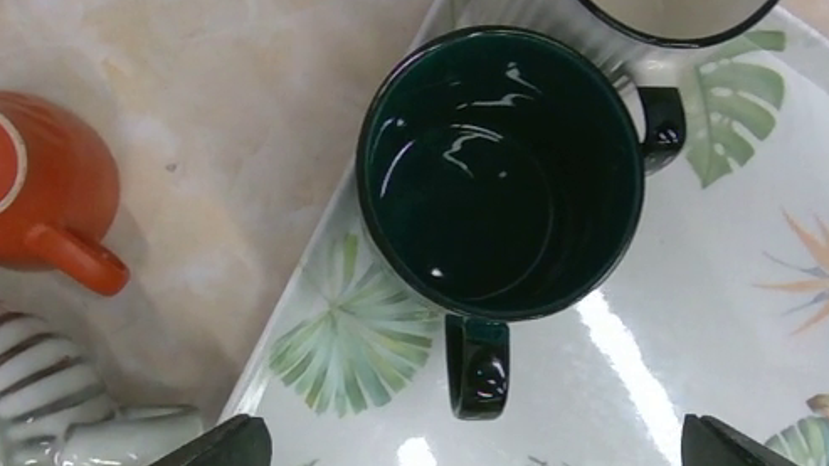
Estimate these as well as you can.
Query: To crop this photo so the dark green ceramic mug at (x=506, y=157) is cut out but the orange mug at (x=7, y=172) stays in, which side should be trimmed: right or left? Format: JSON
Result: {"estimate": "right"}
Query: Suppose the orange mug at (x=7, y=172) and a cup placed at the exact middle of the image trade positions. Which way does the orange mug at (x=7, y=172) travel, right or left? Format: JSON
Result: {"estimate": "right"}
